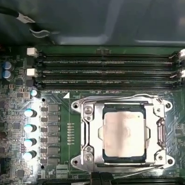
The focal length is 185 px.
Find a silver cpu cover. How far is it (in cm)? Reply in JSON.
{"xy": [90, 134], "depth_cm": 17.9}
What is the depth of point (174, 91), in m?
0.19
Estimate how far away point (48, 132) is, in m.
0.18
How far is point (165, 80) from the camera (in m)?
0.19
